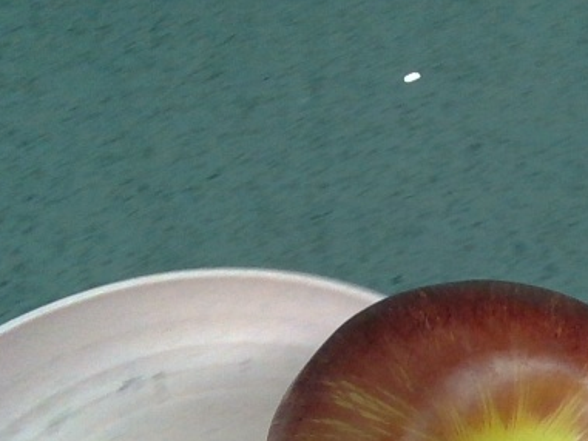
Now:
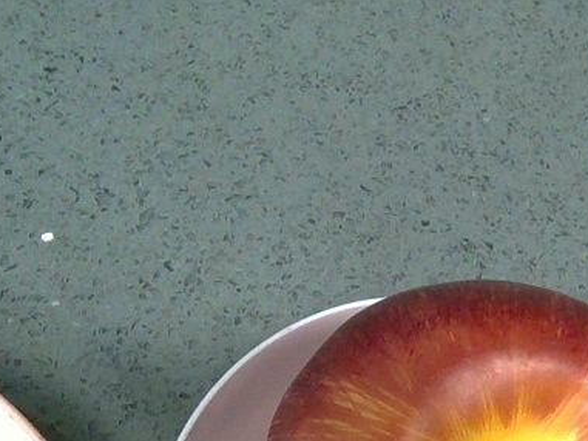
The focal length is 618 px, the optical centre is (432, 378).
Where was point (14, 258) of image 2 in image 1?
hidden
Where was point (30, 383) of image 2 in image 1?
hidden
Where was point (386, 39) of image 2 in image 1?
out of view
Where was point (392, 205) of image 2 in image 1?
out of view
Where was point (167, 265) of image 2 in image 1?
hidden
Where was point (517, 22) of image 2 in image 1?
out of view
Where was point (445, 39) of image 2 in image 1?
out of view
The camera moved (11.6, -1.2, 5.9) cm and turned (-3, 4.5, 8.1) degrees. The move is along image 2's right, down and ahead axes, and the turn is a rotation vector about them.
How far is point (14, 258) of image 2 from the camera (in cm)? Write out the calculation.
In image 1: hidden, so can't triangulate
Estimated depth ≈ 18.2 cm
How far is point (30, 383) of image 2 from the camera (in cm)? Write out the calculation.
In image 1: hidden, so can't triangulate
Estimated depth ≈ 16.8 cm
